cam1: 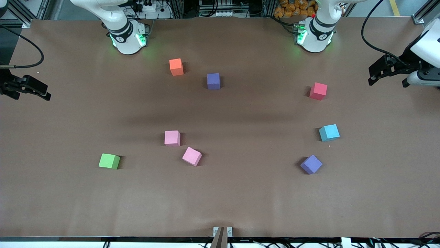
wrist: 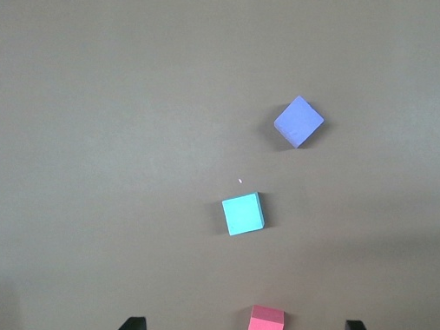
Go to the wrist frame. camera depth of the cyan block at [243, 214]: 58 centimeters
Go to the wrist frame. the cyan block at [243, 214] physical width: 7 centimeters
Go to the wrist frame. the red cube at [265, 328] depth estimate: 61 centimeters
